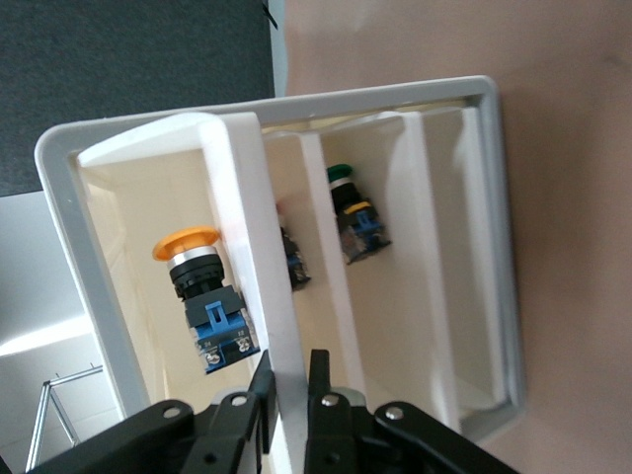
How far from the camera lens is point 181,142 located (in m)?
0.17

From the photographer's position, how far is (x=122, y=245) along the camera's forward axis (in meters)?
0.27

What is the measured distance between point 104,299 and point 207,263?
5.3 cm

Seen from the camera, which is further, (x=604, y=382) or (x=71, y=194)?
(x=604, y=382)

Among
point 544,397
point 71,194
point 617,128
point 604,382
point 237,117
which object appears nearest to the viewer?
point 237,117

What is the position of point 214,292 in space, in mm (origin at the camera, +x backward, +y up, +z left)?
(-197, -26, 54)

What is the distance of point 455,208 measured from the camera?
31.3 centimetres

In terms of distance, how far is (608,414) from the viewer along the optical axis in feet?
0.86

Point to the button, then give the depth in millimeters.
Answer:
(202,297), 195 millimeters

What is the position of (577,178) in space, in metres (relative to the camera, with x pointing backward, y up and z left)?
(-0.246, 0.041, -0.168)

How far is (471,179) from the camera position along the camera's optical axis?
0.970 ft

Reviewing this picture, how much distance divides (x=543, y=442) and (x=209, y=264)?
314 millimetres

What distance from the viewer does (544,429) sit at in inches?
12.38

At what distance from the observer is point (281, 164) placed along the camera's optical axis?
25.9 centimetres

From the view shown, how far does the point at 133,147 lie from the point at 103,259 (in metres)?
0.06

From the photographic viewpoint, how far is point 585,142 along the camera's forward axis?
0.24 meters

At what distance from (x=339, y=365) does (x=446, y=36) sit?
27.7 centimetres

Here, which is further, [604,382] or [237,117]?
[604,382]
